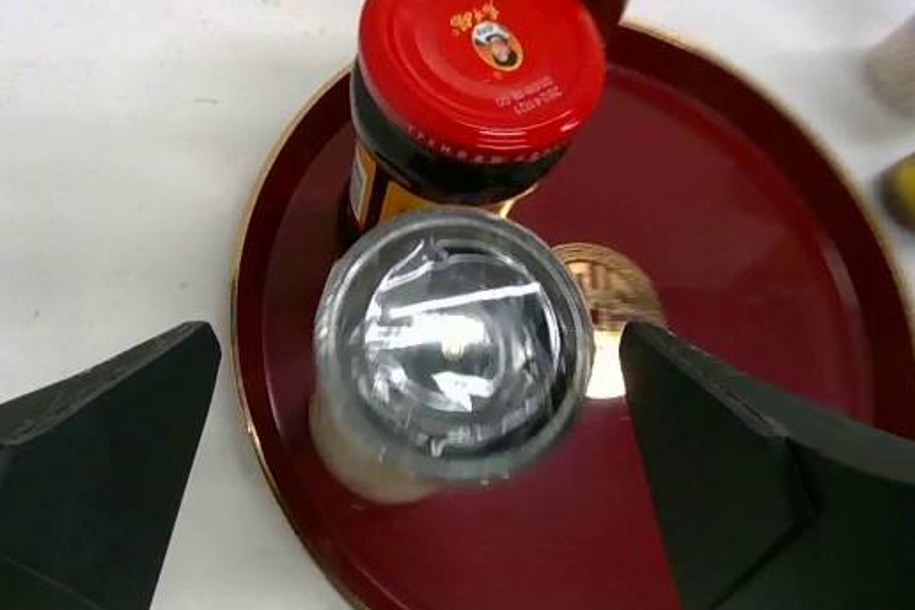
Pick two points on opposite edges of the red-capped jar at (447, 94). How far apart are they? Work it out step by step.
Physical size ≈ 6.5 cm
Endpoints: (352, 88), (596, 105)
Size in pixels = √((596 - 352)² + (105 - 88)²) = 245 px
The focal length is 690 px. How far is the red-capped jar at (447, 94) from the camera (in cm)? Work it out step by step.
Depth = focal length × physical size / size in pixels = 690 × 6.5 / 245 = 18.3 cm
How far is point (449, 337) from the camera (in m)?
0.150
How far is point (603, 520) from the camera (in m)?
0.273
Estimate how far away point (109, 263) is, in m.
0.276
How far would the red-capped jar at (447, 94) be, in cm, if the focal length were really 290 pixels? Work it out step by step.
Depth = focal length × physical size / size in pixels = 290 × 6.5 / 245 = 7.7 cm
